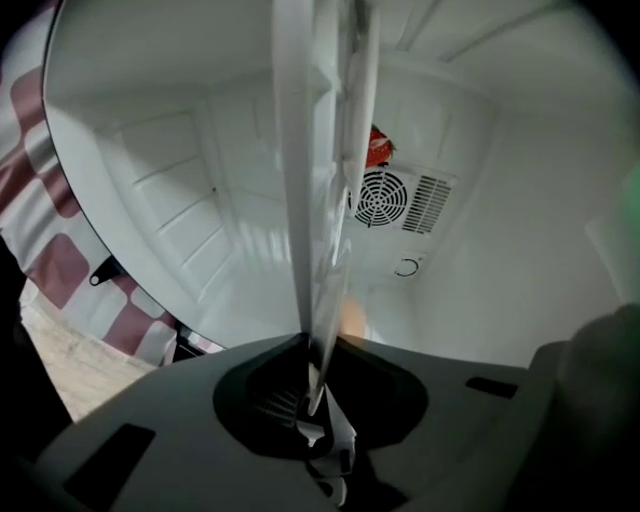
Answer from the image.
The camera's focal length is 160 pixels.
Give a pixel on a round fan vent, and its distance along the optical axis in centimetres. (382,199), 19.8 cm
Find the small fridge. Give the pixel, then the depth in centimetres. (179,199), 16.3 cm
